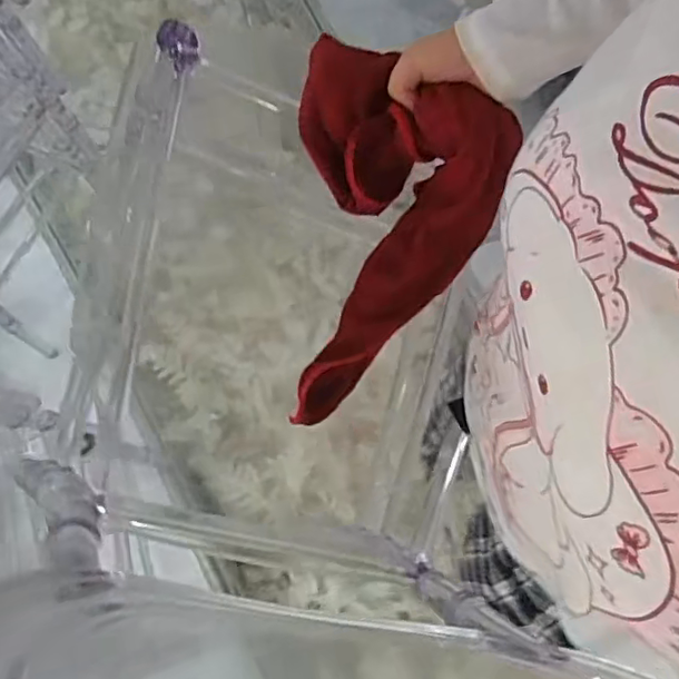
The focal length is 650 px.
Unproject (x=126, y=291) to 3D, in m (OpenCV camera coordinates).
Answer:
(-0.492, -0.112, 1.501)

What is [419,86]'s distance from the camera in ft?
1.54

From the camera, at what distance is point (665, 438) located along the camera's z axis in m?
0.21

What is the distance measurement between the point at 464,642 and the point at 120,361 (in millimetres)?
1222

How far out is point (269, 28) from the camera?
176.6cm

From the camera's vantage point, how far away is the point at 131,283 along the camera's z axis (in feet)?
4.95

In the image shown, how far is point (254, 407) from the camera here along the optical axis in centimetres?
155.8

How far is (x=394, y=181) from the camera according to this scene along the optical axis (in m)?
0.49

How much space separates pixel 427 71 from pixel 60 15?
1.99 meters

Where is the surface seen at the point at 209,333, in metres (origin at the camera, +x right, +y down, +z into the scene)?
(-0.321, -0.015, 1.610)

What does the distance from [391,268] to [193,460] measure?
1.12 m

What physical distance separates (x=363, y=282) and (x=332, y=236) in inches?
45.71

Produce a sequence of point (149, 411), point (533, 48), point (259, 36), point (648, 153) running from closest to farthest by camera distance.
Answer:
point (648, 153)
point (533, 48)
point (149, 411)
point (259, 36)

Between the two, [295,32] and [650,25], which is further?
[295,32]

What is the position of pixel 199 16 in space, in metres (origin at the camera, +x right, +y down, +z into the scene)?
(-0.372, -0.862, 1.733)

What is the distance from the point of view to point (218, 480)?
149.6cm

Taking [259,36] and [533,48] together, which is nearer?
[533,48]

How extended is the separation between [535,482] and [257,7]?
1911mm

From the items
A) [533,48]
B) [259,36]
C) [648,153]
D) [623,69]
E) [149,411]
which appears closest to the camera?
[648,153]

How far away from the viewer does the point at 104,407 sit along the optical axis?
142.5 cm

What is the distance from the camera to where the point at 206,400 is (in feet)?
5.05

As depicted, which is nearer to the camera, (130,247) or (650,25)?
(650,25)

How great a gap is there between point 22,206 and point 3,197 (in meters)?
0.05
